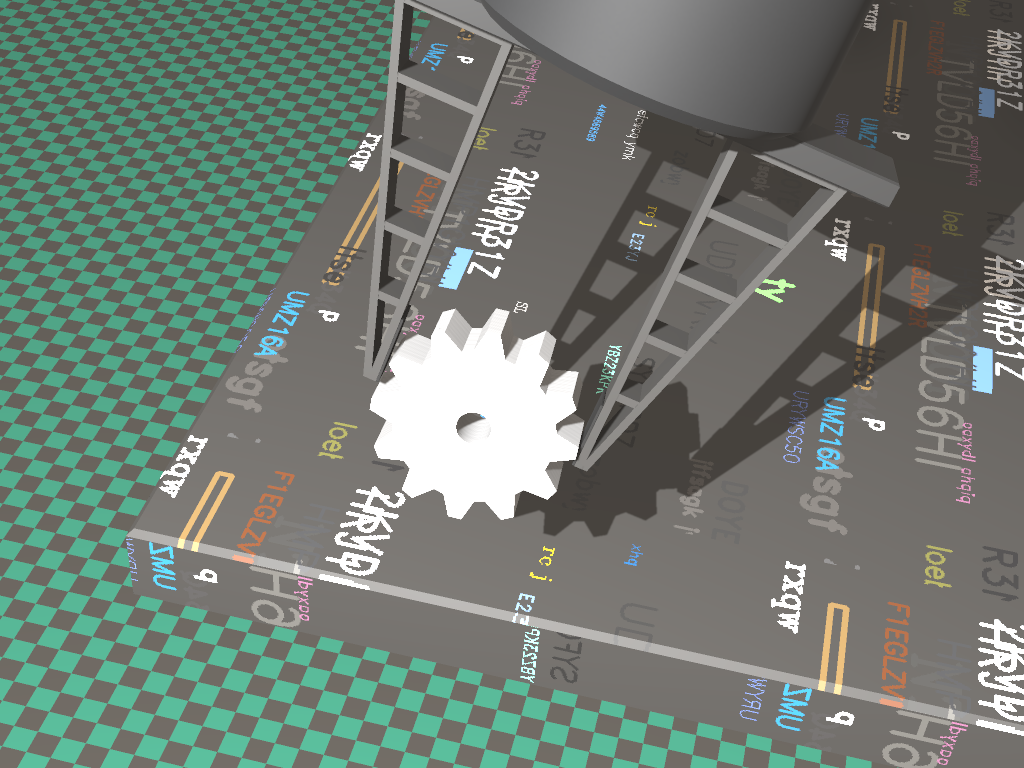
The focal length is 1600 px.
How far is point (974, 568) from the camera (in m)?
0.495
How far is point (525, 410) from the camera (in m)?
0.383
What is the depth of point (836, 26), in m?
0.319
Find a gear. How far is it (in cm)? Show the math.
Location: (491, 388)
Edge pixels: (392, 369), (567, 459)
Size in the image = sqrt((567 - 392)^2 + (459 - 369)^2) = 197 px
Real size ≈ 4.7 cm
Depth = focal length * real size / size in the image = 1600 * 4.7 / 197 = 38.2 cm
